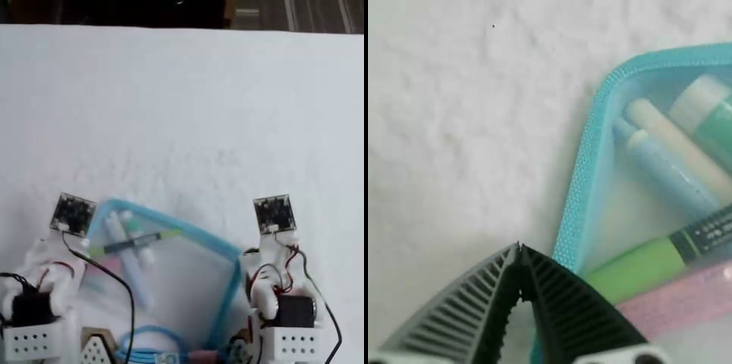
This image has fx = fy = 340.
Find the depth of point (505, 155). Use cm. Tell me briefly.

I'd estimate 16.7 cm.

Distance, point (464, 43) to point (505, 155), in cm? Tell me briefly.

About 7.0 cm, straight-line.

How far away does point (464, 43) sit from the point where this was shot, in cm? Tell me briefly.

18.6 cm.

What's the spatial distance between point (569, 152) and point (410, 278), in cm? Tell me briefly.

Best guess: 9.8 cm.

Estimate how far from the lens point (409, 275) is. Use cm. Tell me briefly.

I'd say 16.3 cm.

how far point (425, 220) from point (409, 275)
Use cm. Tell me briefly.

Estimated: 2.7 cm.

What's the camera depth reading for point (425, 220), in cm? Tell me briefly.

Point (425, 220) sits about 16.8 cm away.

